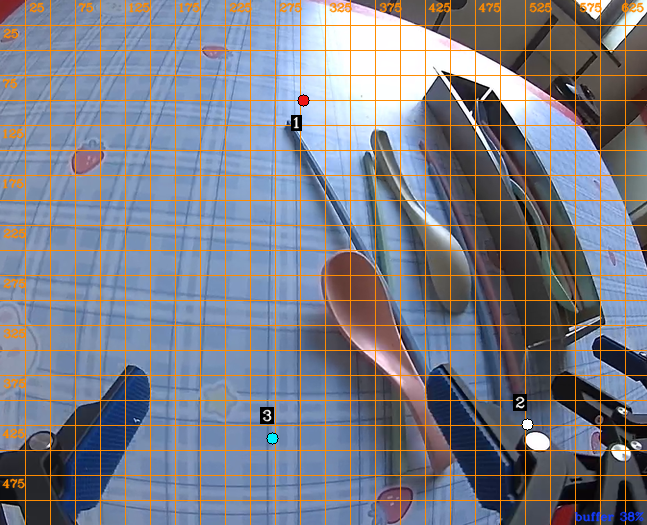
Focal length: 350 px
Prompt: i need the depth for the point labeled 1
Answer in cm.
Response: 27.2 cm

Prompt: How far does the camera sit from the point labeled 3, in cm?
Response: 16.1 cm

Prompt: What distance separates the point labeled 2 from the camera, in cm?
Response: 21.7 cm

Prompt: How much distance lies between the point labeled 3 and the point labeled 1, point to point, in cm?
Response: 25.3 cm

